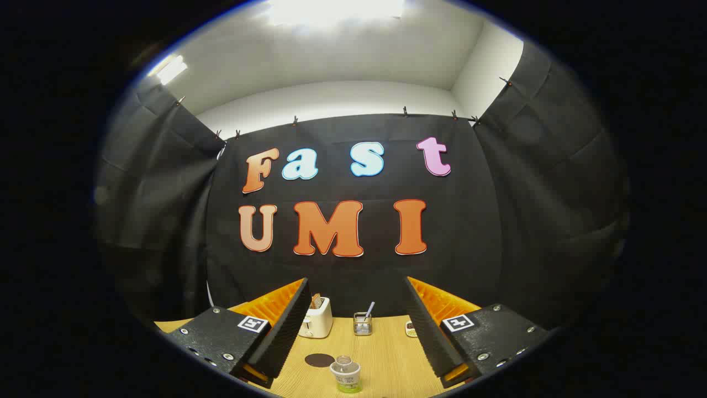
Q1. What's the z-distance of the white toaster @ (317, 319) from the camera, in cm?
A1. 49.2 centimeters

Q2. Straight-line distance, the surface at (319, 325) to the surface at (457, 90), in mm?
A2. 2669 millimeters

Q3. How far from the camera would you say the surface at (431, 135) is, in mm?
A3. 974 millimeters

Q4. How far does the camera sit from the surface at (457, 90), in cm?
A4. 149.9 centimeters

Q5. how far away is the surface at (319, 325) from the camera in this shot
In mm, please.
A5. 487 millimeters

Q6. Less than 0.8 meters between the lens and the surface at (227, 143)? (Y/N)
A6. N

